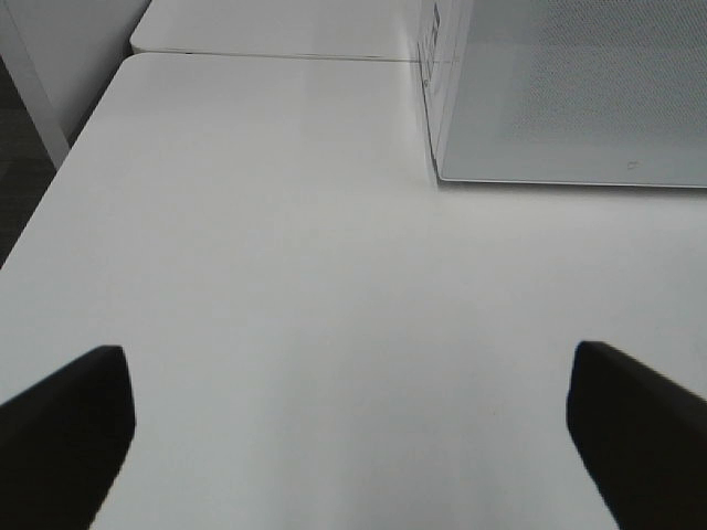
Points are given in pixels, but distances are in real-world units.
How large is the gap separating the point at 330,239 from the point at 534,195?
7.25 inches

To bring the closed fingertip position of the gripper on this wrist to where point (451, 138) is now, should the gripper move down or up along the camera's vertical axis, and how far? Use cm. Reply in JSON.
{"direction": "up", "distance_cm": 11.8}

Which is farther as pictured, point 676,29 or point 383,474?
point 676,29

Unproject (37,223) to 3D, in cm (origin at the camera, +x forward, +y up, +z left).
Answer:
(46.1, 1.5, 26.3)

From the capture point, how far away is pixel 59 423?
92 millimetres

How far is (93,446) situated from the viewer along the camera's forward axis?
0.104 metres

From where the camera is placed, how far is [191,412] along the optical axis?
34.7cm

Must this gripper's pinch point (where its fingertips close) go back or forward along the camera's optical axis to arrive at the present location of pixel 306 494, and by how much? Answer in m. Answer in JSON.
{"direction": "forward", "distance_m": 0.193}

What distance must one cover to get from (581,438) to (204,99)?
55.6 centimetres

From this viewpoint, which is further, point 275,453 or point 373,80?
point 373,80

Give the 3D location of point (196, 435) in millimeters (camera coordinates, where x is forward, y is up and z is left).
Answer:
(337, -119, 95)

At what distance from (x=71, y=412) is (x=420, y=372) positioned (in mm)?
295

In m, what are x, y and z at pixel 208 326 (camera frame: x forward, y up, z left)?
(0.391, -0.061, 0.102)

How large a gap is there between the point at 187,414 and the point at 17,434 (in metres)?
0.281

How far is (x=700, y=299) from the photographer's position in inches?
16.00

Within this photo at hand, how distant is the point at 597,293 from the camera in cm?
40.8

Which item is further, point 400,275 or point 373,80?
point 373,80

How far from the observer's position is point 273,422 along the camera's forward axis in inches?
13.50

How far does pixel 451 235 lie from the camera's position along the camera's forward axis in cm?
45.8

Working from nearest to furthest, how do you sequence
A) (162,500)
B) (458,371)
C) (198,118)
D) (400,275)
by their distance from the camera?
(162,500)
(458,371)
(400,275)
(198,118)

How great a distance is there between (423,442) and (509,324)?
0.113 meters

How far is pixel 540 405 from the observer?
0.353m

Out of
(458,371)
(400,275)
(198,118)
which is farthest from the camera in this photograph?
(198,118)

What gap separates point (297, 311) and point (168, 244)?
12.8 cm

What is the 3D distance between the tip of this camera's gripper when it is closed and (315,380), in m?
0.251

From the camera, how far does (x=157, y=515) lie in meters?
0.306

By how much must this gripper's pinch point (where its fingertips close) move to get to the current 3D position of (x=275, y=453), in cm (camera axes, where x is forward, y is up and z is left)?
(20.9, -9.6, 4.5)
